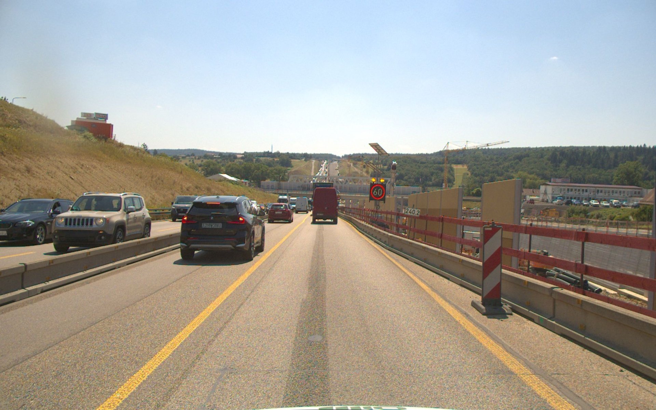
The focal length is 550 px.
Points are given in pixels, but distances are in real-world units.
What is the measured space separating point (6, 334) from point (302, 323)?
11.2ft

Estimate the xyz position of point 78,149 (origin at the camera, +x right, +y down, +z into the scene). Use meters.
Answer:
(-26.13, -5.07, 56.46)

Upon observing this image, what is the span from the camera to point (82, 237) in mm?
16219

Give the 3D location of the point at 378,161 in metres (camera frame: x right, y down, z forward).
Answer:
(3.84, -3.29, 47.37)

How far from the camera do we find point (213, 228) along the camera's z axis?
42.9ft

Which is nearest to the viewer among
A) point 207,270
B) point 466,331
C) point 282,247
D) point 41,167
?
point 466,331

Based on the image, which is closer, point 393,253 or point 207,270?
point 207,270

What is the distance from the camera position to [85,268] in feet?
34.2

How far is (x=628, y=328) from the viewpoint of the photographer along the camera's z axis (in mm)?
5541

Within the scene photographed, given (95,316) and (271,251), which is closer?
(95,316)

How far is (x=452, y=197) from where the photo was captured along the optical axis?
116ft

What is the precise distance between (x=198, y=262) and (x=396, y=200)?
51.1 m

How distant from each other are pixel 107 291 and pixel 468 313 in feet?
19.5

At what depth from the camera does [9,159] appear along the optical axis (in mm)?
38659

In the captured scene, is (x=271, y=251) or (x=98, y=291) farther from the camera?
(x=271, y=251)

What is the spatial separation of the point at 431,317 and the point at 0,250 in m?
14.5

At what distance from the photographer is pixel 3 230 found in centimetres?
1791

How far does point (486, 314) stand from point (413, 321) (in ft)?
3.96

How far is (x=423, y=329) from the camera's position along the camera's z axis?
22.1 feet

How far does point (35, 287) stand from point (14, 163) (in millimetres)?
34678

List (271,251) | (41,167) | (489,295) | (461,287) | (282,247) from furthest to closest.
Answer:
(41,167) → (282,247) → (271,251) → (461,287) → (489,295)

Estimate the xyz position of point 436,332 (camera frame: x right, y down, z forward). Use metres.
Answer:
(1.25, 1.51, 6.66)

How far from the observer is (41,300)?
8340 millimetres
